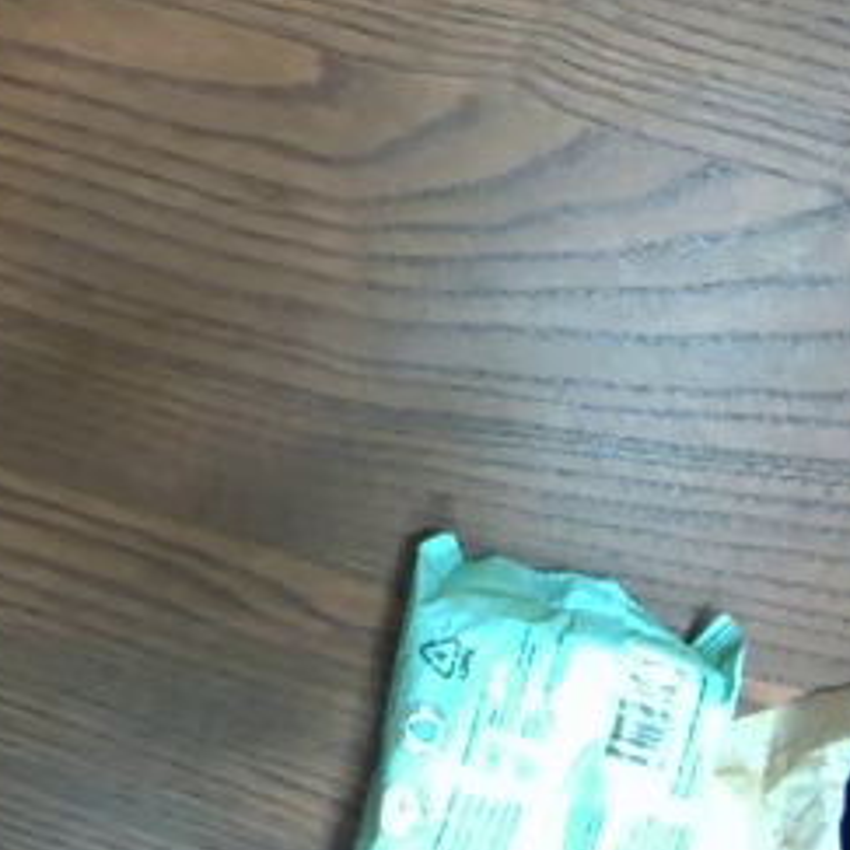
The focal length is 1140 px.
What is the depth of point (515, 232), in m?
0.279
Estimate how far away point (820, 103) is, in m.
0.273
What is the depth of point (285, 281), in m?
0.283
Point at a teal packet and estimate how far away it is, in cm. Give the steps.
Pixel: (557, 711)
Endpoints: (381, 760), (687, 836)
Span in the image = √((687 − 381)² + (836 − 760)²) = 315 px
Physical span ≈ 7.0 cm
Depth = focal length × physical span / span in the image = 1140 × 7.0 / 315 = 25.3 cm
